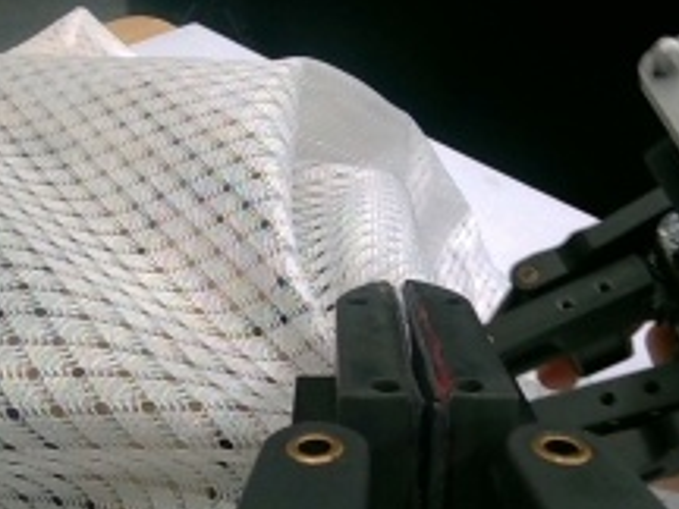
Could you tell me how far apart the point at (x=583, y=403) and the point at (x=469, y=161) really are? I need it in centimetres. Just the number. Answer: 27.5
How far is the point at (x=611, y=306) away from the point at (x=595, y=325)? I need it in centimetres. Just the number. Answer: 0.7
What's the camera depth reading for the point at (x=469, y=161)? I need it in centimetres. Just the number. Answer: 42.3
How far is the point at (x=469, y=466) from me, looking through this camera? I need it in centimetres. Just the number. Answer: 8.0
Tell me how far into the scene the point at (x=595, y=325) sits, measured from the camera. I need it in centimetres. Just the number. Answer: 18.8
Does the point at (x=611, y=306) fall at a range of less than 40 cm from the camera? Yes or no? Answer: yes
